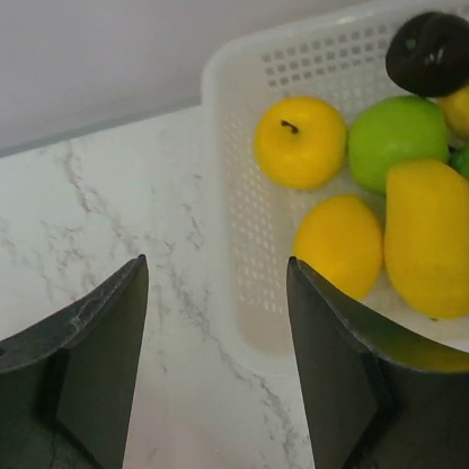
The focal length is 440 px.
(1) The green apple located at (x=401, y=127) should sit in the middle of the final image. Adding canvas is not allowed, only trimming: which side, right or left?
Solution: left
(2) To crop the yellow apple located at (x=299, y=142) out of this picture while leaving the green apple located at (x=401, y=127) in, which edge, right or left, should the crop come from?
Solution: left
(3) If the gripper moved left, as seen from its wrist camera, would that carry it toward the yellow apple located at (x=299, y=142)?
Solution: no
